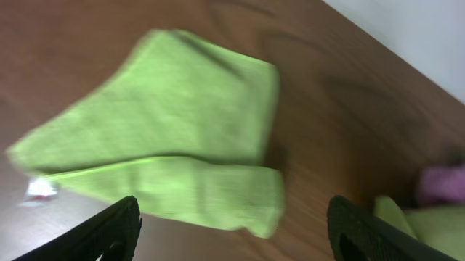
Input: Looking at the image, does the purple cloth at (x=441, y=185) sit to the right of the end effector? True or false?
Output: true
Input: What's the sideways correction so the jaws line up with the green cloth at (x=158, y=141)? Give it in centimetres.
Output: left 8.7 cm
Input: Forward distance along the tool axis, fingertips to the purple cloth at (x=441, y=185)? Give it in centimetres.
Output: 16.9 cm
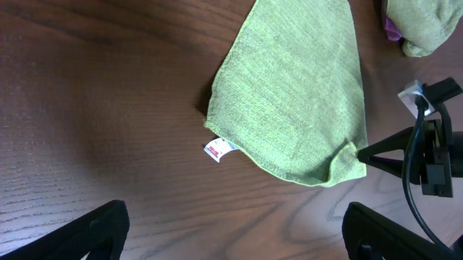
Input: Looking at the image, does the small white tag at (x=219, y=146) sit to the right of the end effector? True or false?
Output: false
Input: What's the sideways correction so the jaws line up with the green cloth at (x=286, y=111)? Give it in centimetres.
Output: right 7.0 cm
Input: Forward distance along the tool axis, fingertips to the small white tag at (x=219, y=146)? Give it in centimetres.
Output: 15.0 cm
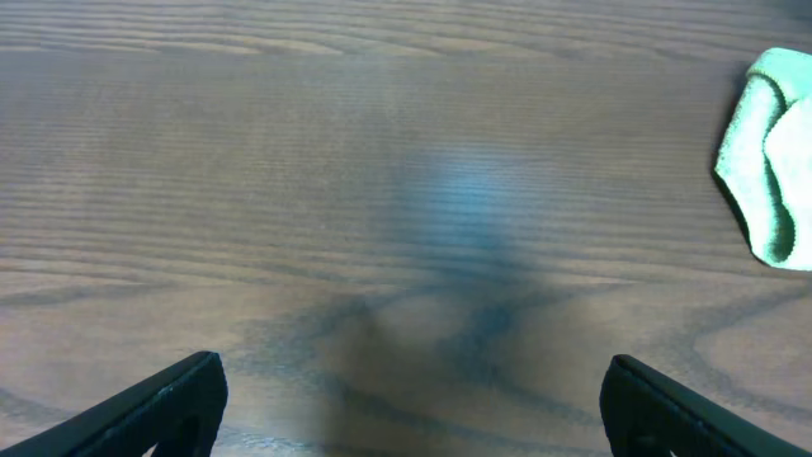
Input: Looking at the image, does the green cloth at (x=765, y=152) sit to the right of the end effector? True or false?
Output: true
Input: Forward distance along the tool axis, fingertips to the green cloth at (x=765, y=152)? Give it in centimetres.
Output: 18.3 cm
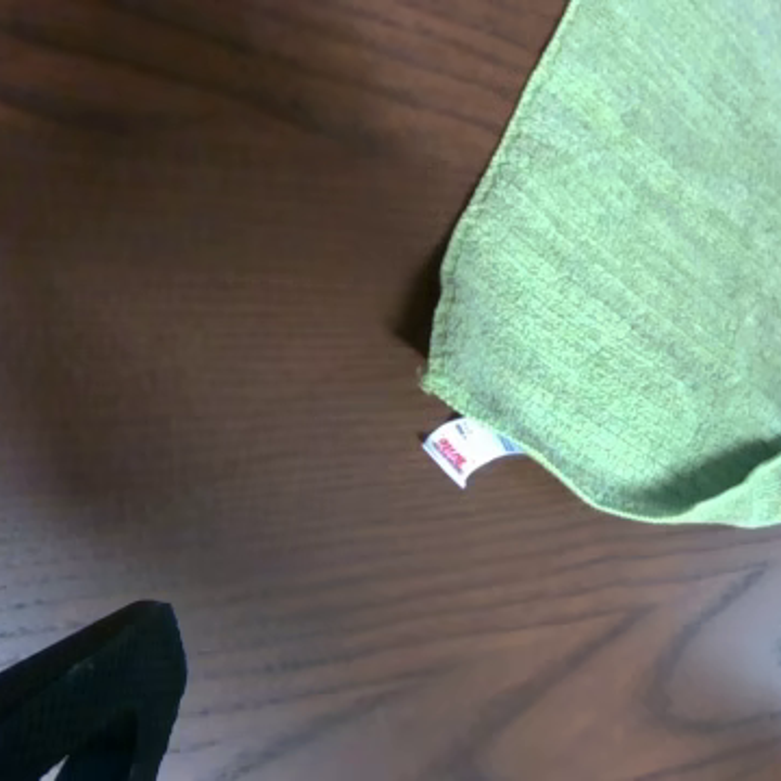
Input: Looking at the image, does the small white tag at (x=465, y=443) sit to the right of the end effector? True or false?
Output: false
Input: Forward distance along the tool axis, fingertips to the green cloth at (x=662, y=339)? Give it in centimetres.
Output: 21.6 cm
